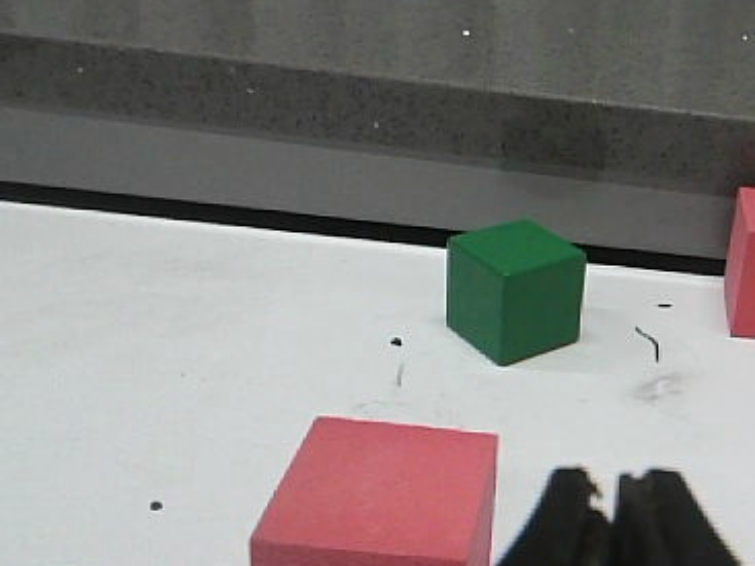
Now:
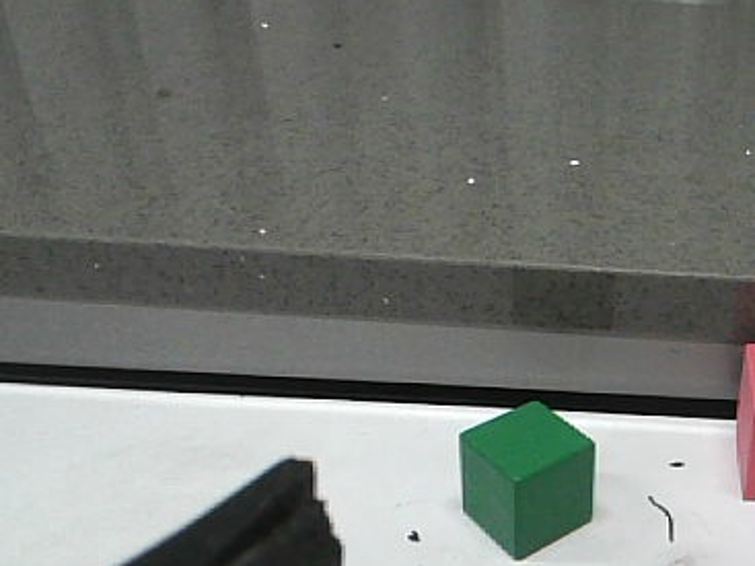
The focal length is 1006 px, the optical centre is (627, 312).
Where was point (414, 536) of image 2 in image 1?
[397, 341]
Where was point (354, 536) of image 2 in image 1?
[336, 337]
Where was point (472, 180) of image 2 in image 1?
[467, 32]
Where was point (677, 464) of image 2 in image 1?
[665, 305]
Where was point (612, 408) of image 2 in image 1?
[599, 259]
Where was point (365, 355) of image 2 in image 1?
[351, 187]
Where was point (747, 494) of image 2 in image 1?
[734, 331]
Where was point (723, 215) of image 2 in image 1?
[720, 75]
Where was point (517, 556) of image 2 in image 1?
[501, 363]
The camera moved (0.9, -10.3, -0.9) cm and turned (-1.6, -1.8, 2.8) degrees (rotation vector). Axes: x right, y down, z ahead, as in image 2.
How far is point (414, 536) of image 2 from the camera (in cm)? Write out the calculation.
Same point in image 1: (397, 341)
Lens distortion: small
Corrected for the turn = (397, 341) rotated by (1.6, 1.8, -2.8) degrees = (431, 323)
Shift in y = 323 − 536 = -213 px
Pixels from centre = 323 − 312 = 11 px
Depth = (focal length × move down − pixels from centre × move ahead) ÷ shift = (1006 × (-10.3) − 11 × (-0.9)) ÷ (-213) = (-10361.8 − (-9.9)) ÷ (-213) = -10351.9 ÷ (-213) = 48.6 cm
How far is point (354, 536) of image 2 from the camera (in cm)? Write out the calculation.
Same point in image 1: (336, 337)
Lens distortion: small
Corrected for the turn = (336, 337) rotated by (1.6, 1.8, -2.8) degrees = (371, 322)
Shift in y = 322 − 536 = -214 px
Pixels from centre = 322 − 312 = 10 px
Depth = (focal length × move down − pixels from centre × move ahead) ÷ shift = (1006 × (-10.3) − 10 × (-0.9)) ÷ (-214) = (-10361.8 − (-9)) ÷ (-214) = -10352.8 ÷ (-214) = 48.4 cm
